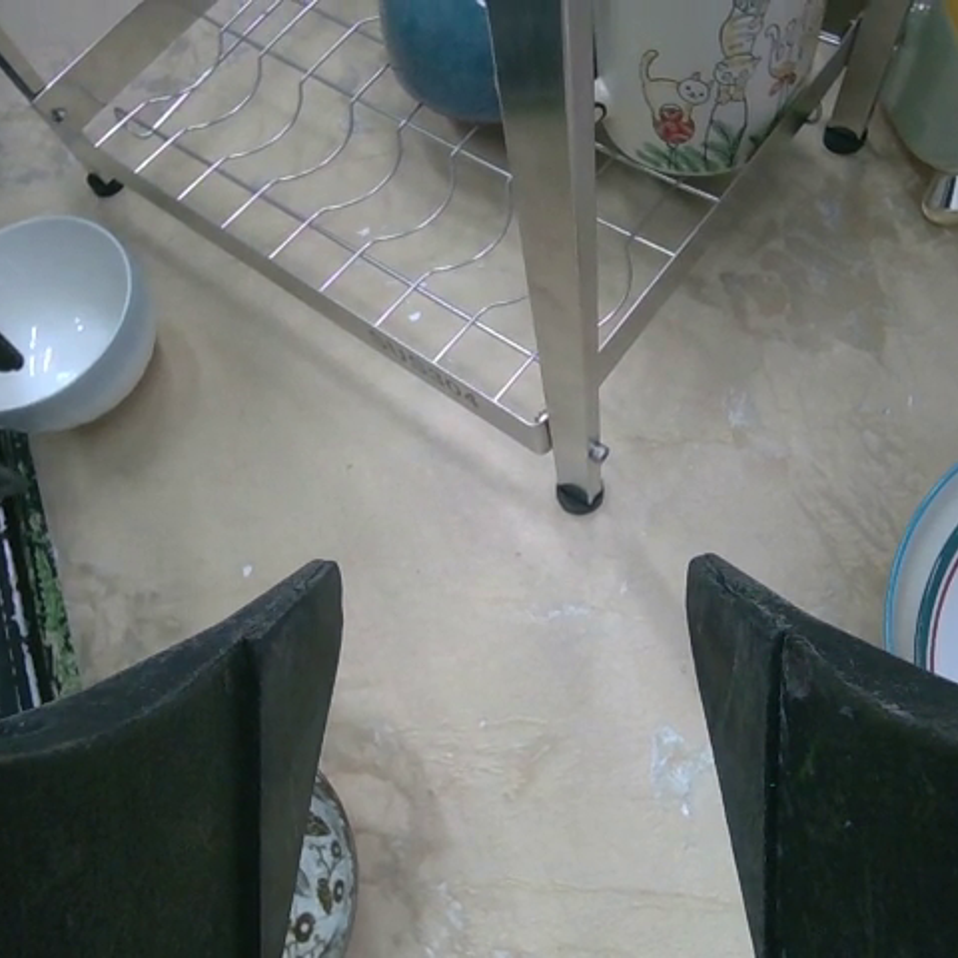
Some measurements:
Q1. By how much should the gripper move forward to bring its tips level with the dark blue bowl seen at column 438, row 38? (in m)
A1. 0.349 metres

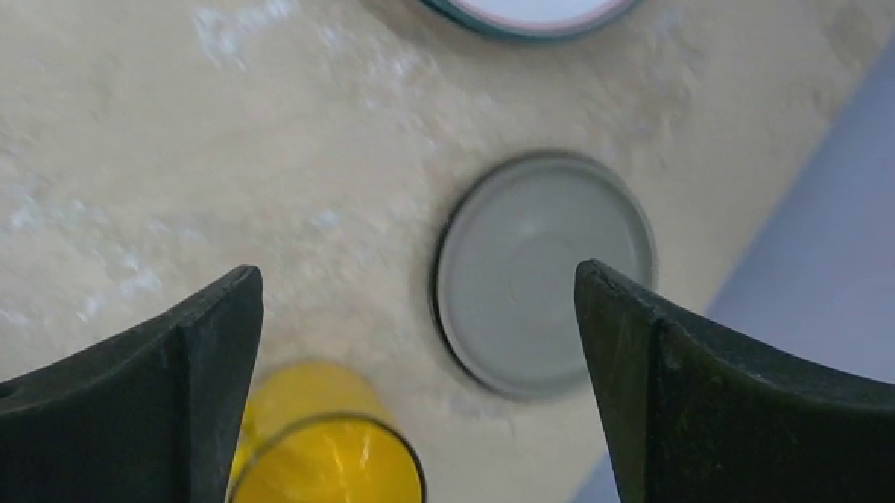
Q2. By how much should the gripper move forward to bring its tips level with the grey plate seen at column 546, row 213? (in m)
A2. 0.137 metres

